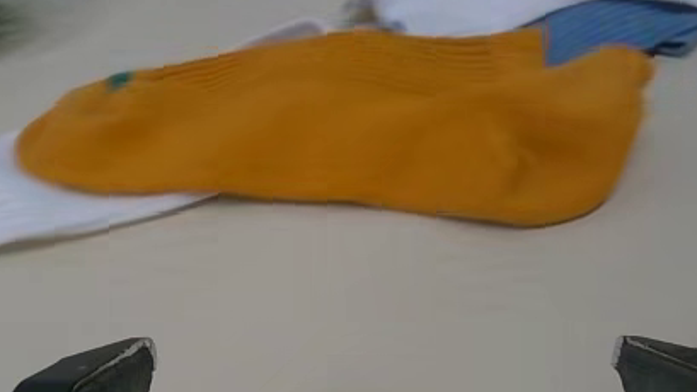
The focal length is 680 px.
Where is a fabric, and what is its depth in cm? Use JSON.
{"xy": [460, 128], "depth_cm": 20.5}
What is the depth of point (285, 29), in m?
0.274
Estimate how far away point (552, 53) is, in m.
0.250
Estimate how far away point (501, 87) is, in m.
0.210
